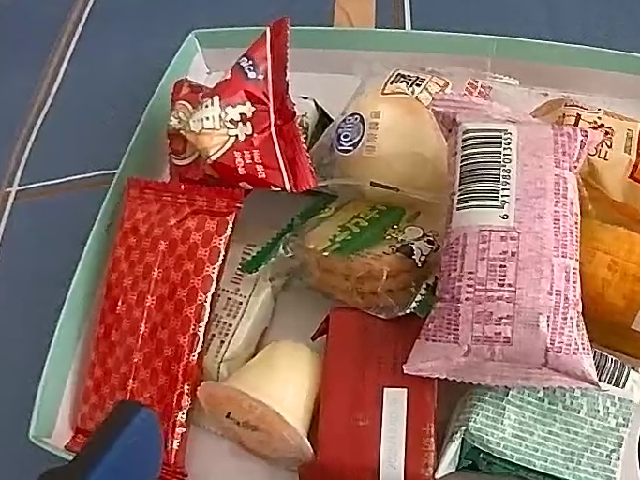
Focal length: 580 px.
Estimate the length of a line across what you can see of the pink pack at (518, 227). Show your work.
Physical span: about 9.1 cm
Endpoints: (500, 384), (531, 118)
Span in the image = sqrt((531 - 500)^2 + (384 - 118)^2) = 268 px
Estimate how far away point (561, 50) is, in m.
0.279
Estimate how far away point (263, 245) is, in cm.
23.5
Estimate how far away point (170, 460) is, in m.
0.193
